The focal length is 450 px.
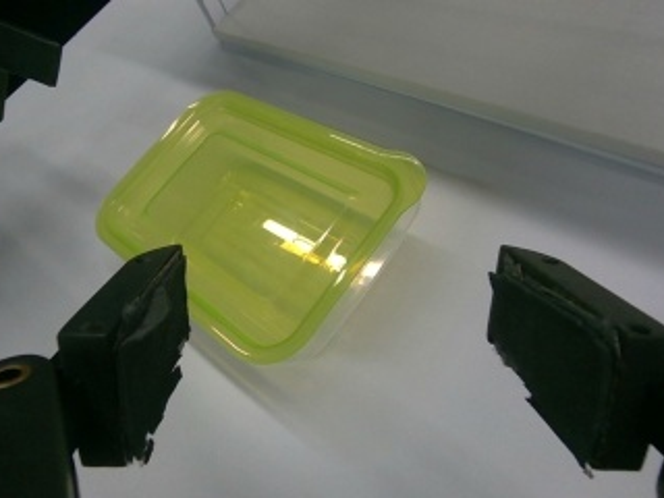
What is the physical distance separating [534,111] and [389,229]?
0.374 feet

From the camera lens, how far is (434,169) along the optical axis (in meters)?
0.253

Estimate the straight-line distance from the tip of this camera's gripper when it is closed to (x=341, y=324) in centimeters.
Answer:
11.6

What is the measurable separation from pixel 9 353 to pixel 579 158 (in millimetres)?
349

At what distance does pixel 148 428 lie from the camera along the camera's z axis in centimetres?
7.5

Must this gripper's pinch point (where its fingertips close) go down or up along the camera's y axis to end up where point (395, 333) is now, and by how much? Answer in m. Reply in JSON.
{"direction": "down", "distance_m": 0.033}

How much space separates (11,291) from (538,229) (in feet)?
1.088

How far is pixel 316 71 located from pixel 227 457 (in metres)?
0.250

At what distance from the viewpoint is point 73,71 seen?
0.413 meters

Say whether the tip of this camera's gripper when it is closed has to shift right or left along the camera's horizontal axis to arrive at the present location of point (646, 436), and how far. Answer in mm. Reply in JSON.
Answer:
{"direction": "right", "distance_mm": 47}

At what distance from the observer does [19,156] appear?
0.370 m

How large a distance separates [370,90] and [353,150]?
0.335ft

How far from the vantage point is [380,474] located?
0.622 feet

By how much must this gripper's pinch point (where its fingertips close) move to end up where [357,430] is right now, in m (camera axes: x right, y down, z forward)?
(0.010, 0.074, 0.087)

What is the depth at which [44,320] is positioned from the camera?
27.7 cm

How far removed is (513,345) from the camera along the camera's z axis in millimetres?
92

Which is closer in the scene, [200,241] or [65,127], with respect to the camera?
[200,241]

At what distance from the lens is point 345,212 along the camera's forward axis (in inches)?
10.03

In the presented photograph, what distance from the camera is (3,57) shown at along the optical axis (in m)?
0.225

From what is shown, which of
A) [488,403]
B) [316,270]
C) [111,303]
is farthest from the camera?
[316,270]

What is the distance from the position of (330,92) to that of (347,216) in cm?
10.1

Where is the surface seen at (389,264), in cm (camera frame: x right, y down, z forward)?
(2.9, 0.8, 23.3)

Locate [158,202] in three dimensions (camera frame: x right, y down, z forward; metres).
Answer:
(-0.097, -0.026, 0.246)

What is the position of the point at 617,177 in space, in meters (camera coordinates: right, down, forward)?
(0.135, -0.034, 0.223)

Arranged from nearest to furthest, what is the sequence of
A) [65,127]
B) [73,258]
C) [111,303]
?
[111,303]
[73,258]
[65,127]
